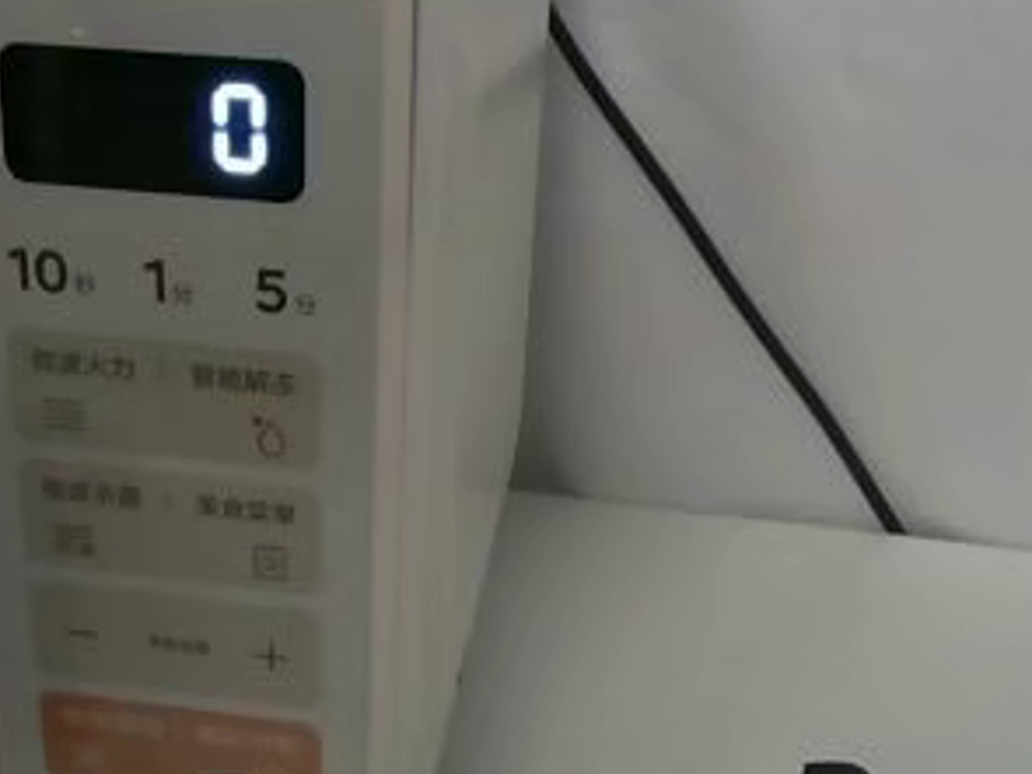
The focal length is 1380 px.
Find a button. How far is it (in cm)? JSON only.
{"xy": [99, 635], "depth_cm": 27.1}
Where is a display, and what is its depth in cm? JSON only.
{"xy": [92, 117], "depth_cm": 23.1}
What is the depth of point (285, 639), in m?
0.266
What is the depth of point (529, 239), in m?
0.518
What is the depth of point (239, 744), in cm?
27.7
